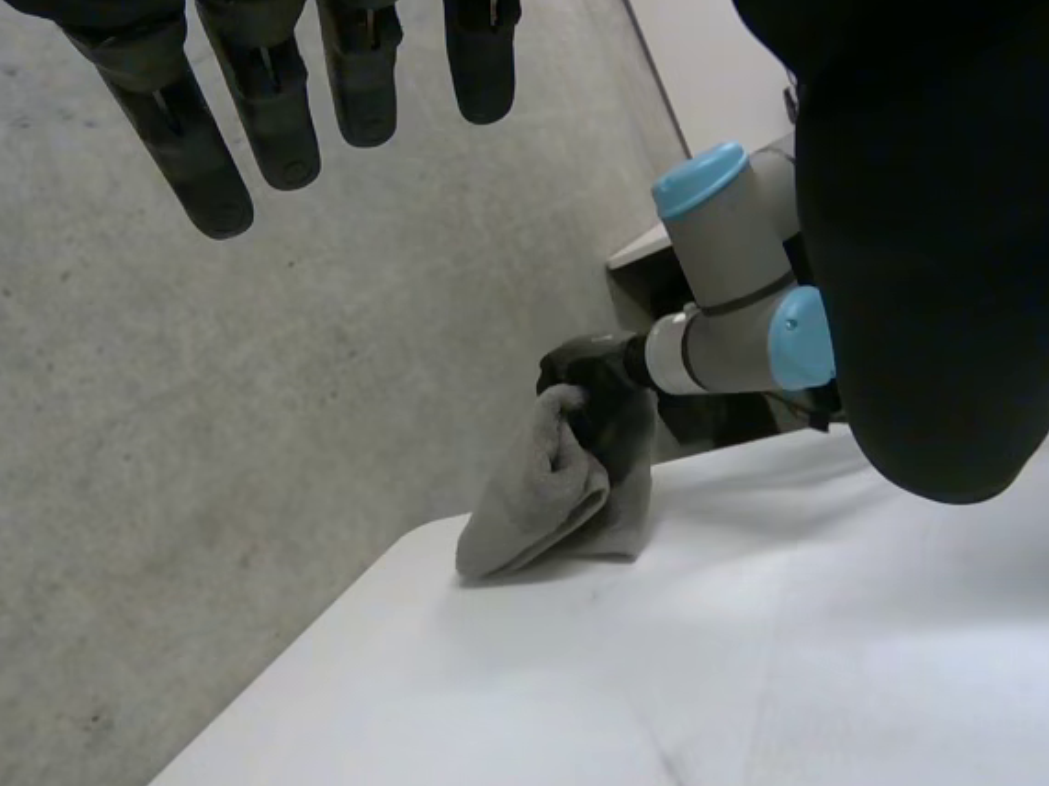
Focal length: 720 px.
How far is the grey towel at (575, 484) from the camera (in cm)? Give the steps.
Physical size: about 14.1 cm
Opposite edges: (491, 480), (649, 489)
Apparent size = sqrt((649 - 491)^2 + (489 - 480)^2) = 158 px
Distance = focal length * physical size / apparent size = 720 * 14.1 / 158 = 64.3 cm
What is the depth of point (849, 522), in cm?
51.3
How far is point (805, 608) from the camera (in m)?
0.45
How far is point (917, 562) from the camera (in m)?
0.44
